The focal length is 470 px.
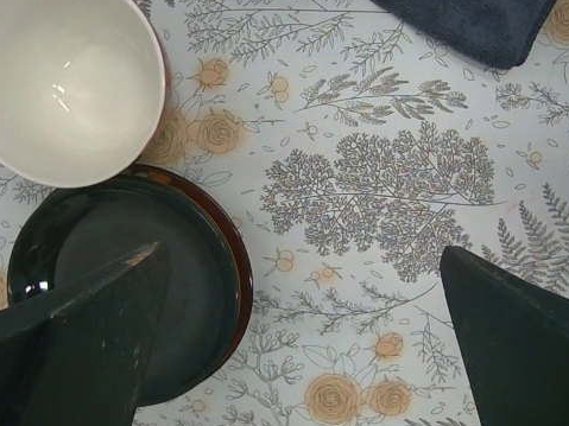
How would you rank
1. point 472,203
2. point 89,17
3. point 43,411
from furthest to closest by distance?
point 472,203
point 89,17
point 43,411

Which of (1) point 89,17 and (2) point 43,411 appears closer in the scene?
(2) point 43,411

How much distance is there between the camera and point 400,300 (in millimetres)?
319

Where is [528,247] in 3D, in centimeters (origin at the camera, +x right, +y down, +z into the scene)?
(16.5, 2.3, 30.6)

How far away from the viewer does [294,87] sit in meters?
0.305

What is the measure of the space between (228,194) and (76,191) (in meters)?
0.094

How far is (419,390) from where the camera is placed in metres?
0.328

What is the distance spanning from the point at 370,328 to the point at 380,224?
0.073m

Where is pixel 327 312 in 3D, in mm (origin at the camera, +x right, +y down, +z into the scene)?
(30, 69, 325)

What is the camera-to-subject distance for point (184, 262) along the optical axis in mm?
300

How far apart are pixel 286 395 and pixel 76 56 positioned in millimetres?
270

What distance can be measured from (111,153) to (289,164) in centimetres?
11.4

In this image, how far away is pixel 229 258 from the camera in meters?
0.293

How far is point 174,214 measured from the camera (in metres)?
0.295

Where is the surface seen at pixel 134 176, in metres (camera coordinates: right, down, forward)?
(-0.093, -0.023, 0.294)

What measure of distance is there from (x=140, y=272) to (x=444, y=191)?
231mm

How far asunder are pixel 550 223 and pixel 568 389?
0.858 ft

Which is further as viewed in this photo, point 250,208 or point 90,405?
point 250,208

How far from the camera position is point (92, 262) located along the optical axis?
304mm

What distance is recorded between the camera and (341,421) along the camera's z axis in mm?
336

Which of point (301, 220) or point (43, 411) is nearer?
point (43, 411)

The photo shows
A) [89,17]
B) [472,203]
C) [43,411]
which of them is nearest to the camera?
[43,411]

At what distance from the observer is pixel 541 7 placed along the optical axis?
0.270 metres
